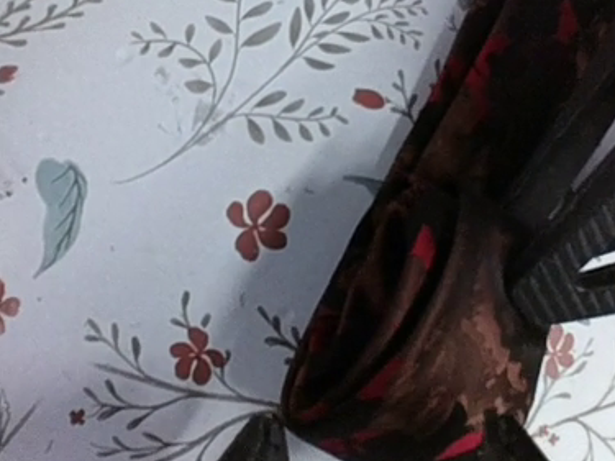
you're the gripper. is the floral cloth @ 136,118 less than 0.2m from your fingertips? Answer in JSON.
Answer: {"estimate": true}
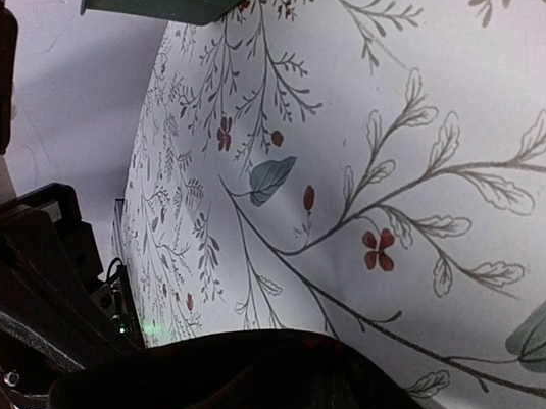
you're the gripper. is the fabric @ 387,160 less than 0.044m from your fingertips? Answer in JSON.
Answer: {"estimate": false}
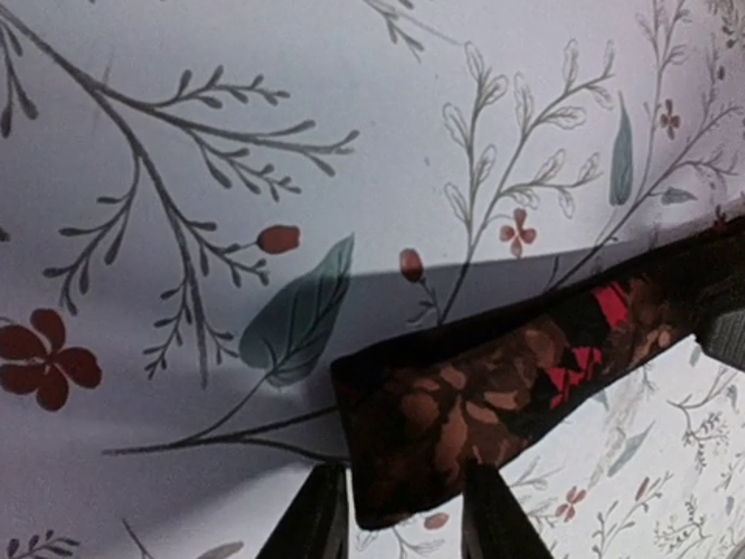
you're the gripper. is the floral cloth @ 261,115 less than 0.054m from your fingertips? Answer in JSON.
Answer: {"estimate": false}
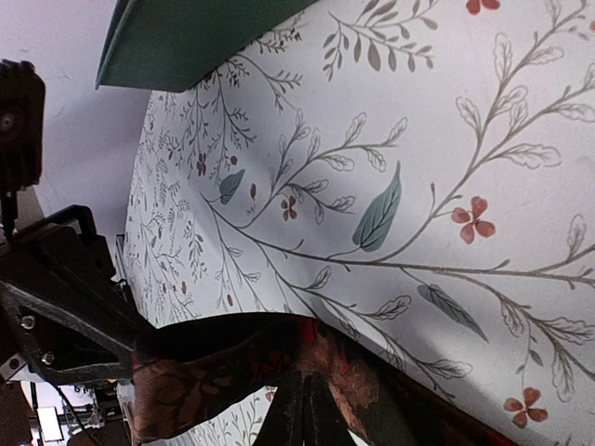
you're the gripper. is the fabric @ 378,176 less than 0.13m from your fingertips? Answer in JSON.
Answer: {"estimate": true}
